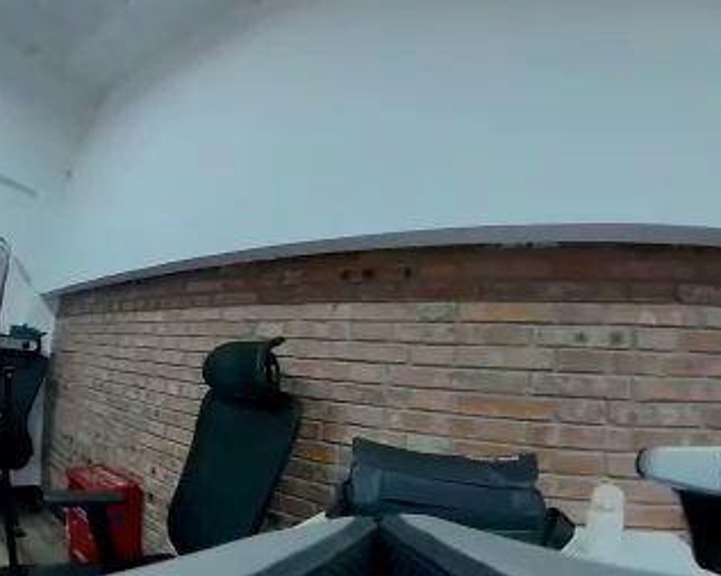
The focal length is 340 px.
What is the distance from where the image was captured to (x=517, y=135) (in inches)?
31.09

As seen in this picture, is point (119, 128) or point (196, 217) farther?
point (119, 128)

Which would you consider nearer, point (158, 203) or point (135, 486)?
point (135, 486)

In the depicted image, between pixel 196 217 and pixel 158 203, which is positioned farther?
pixel 158 203

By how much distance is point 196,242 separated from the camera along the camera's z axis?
1.18 metres

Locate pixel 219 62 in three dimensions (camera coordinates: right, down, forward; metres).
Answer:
(-0.698, -1.145, 1.570)

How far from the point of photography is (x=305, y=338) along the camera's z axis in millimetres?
1026

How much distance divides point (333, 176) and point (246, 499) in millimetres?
875

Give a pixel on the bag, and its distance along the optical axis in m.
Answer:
(437,490), 0.437 m

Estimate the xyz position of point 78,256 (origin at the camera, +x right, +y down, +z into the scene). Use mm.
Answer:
(-1589, -239, 1682)

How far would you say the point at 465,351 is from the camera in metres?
0.82

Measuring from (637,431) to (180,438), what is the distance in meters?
1.44

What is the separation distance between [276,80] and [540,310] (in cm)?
126.0

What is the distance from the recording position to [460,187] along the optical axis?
81.0cm

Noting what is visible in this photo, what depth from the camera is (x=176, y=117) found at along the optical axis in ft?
5.17

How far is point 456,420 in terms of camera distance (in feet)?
2.53

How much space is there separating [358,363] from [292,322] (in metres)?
0.27

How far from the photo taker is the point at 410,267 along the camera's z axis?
0.96 m
